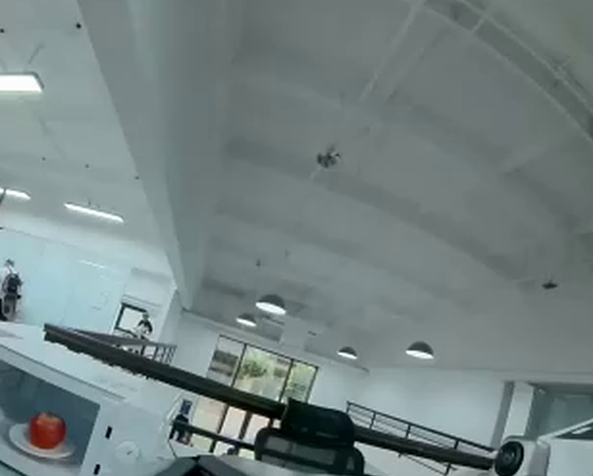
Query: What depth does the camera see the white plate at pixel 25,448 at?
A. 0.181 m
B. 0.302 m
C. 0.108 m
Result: B. 0.302 m
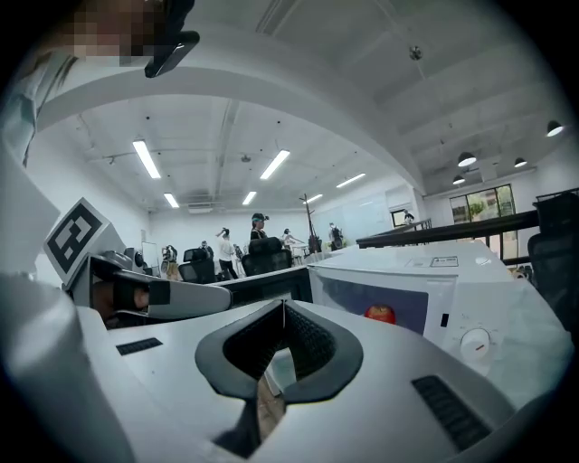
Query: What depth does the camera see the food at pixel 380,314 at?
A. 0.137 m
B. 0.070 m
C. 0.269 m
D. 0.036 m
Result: C. 0.269 m
